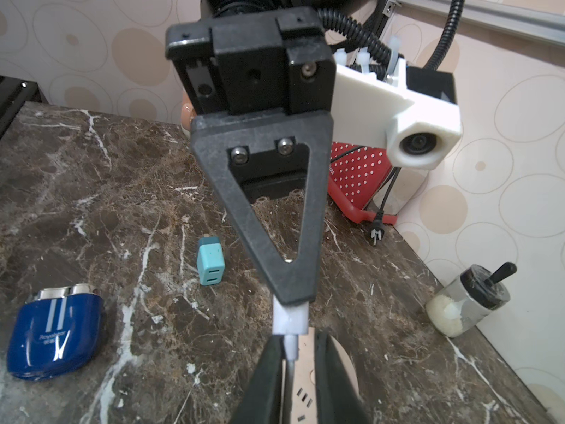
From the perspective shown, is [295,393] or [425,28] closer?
[295,393]

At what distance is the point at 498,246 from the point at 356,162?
311mm

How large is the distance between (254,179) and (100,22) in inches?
22.81

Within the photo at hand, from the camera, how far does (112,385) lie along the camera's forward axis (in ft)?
0.73

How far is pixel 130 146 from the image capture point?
0.47 metres

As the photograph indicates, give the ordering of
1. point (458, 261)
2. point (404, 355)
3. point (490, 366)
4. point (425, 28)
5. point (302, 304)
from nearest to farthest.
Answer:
1. point (302, 304)
2. point (404, 355)
3. point (490, 366)
4. point (458, 261)
5. point (425, 28)

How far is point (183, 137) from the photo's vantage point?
546 mm

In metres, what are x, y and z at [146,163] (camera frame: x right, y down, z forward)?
(-0.243, -0.081, 0.446)

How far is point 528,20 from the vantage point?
0.36 metres

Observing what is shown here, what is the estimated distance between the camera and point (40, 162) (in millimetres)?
373

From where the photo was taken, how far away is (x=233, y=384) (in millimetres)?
250

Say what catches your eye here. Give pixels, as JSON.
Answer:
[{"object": "cable plug", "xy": [290, 319]}]

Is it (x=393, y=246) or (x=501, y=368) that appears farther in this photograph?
(x=393, y=246)

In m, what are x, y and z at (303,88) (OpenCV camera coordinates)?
(0.010, -0.049, 0.100)

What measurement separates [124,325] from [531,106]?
67.7cm

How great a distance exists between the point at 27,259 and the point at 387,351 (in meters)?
0.45

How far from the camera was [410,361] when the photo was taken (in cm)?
33.1

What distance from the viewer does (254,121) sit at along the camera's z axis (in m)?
0.11
